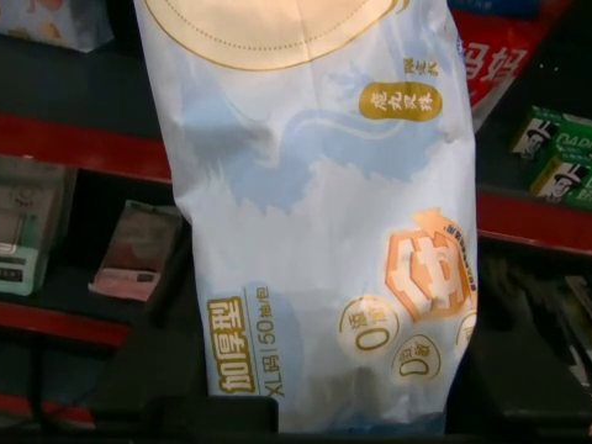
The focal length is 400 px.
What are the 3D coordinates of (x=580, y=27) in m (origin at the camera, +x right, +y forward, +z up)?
(0.381, 0.556, 0.261)

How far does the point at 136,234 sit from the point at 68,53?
1.300 feet

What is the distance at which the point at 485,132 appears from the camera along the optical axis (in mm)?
440

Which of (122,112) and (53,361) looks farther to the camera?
(53,361)

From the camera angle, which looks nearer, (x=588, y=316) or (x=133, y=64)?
(x=133, y=64)

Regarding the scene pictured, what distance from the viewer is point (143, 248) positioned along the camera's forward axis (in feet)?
2.507

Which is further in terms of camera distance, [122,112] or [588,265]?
[588,265]

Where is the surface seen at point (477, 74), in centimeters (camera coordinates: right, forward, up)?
(15.3, 34.8, 12.5)

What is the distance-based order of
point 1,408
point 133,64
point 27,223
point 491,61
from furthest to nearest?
point 1,408 > point 27,223 > point 133,64 > point 491,61

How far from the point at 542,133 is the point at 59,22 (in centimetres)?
52.1

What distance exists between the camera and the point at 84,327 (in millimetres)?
719

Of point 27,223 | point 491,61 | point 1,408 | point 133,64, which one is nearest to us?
point 491,61

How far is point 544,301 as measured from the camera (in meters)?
0.773

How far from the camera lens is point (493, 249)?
0.802 meters

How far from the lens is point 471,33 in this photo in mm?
328

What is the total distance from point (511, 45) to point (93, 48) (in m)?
0.436

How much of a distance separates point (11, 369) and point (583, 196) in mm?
1161

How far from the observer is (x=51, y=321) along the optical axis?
720 millimetres

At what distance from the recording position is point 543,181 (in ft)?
1.218

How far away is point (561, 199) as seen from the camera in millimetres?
373

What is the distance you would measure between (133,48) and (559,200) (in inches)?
18.86

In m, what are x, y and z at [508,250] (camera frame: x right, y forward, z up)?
(0.404, 0.788, -0.056)

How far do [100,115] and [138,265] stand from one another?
1.339ft
